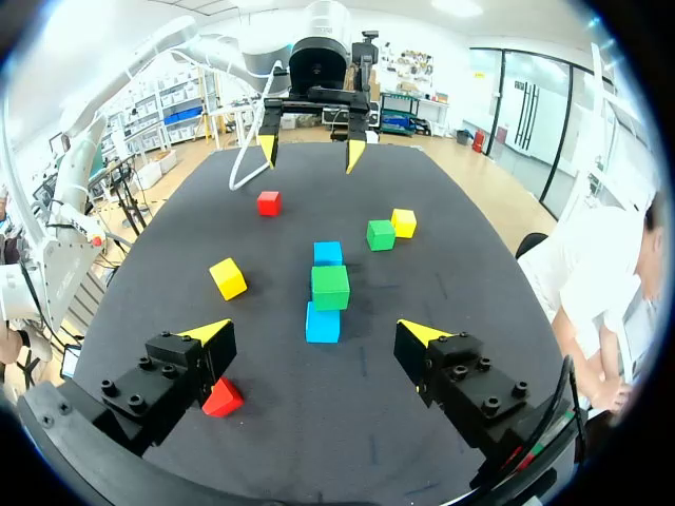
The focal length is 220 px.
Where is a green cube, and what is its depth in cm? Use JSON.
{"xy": [329, 279], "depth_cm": 18.5}
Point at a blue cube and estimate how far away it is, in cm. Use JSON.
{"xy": [322, 324], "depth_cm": 18.7}
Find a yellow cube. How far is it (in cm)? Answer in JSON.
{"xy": [226, 273], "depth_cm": 22.5}
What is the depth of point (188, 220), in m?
0.348
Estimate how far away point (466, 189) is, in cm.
208.8
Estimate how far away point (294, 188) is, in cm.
42.0
